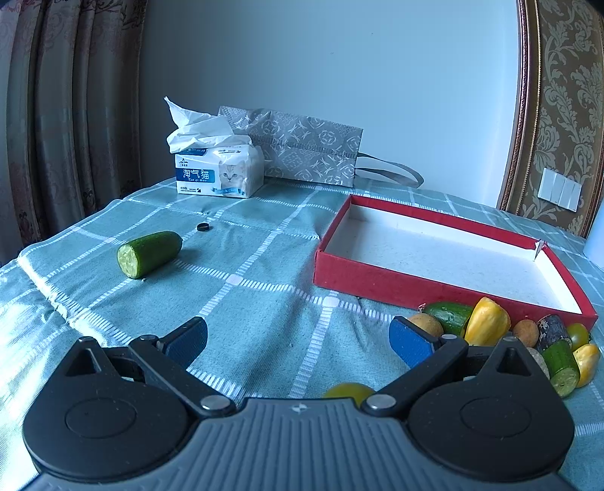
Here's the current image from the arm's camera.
When the counter at 264,264 and the red tray at 378,283 are compared by distance to the camera, the closer is the red tray.
When pixel 290,156 and pixel 270,274 are compared by distance to the camera, the closer is pixel 270,274.
When pixel 273,181 and pixel 487,198 are compared by distance to the camera, the closer is pixel 273,181.
When pixel 270,149 and pixel 78,317 are compared by distance to the camera, the closer is pixel 78,317.
Measured from the camera, pixel 472,66 is 21.3 in away.
